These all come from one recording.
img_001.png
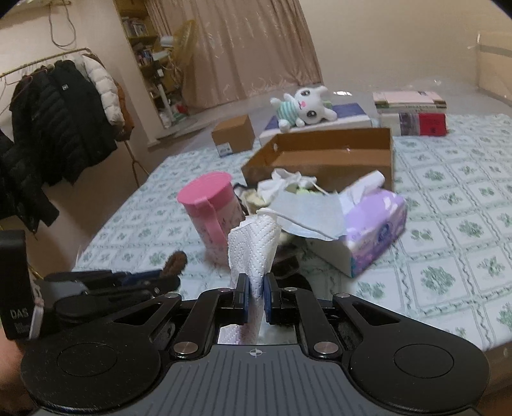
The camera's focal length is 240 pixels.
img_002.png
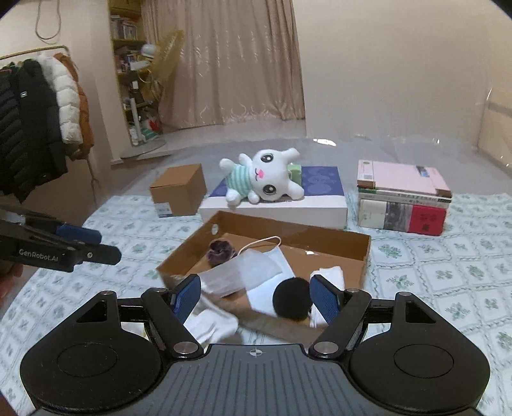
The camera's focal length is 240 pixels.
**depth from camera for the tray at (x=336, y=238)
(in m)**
0.44 m

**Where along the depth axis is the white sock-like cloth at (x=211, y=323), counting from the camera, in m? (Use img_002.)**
0.29 m

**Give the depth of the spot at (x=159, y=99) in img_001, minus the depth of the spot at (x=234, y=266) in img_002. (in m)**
1.38 m

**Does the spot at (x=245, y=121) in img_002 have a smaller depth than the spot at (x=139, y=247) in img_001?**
no

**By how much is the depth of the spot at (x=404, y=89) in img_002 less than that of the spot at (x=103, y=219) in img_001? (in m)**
0.45 m

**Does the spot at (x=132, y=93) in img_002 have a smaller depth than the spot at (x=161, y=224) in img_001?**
no

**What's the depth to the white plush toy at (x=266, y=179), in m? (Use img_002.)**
0.53 m

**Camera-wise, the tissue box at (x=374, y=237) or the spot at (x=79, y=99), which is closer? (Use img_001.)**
the tissue box at (x=374, y=237)

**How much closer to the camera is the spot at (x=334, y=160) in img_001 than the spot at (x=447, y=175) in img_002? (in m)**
0.12 m

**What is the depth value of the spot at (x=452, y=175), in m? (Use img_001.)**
0.38 m

